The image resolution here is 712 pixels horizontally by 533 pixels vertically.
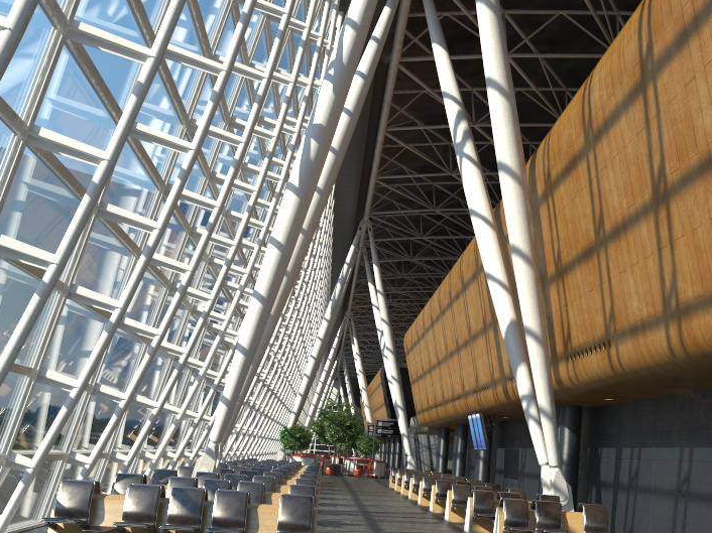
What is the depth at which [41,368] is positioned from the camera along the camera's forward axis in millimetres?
11323

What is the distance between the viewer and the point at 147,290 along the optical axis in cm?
1578

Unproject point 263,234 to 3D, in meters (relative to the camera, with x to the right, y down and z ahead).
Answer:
(-2.01, -0.67, 20.01)

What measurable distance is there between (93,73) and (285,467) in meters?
17.5

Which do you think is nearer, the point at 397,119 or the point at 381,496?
the point at 381,496

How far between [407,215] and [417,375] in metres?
16.0

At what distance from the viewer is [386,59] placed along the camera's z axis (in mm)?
31203

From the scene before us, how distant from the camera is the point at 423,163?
49161mm

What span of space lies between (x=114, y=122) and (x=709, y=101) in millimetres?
7271

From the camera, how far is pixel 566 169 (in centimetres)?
1659

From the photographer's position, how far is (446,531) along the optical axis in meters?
17.1

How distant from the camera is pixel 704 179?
36.7ft

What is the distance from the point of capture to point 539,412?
2010cm

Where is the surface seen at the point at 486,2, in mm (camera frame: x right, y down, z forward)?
(2602, -5141, 18482)

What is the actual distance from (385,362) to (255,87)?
3599 cm

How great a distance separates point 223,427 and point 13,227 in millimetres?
9748

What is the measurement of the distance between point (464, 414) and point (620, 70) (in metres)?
20.9

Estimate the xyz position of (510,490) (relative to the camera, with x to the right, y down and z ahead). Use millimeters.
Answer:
(3612, 5194, 20139)

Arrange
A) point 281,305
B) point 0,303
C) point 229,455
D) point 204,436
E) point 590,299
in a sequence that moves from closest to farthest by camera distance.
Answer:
point 0,303
point 590,299
point 281,305
point 204,436
point 229,455

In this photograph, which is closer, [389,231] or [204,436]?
[204,436]

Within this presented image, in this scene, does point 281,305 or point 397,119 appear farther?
point 397,119

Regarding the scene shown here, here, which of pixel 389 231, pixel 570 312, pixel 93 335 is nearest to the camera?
pixel 93 335

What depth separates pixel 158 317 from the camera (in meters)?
16.9
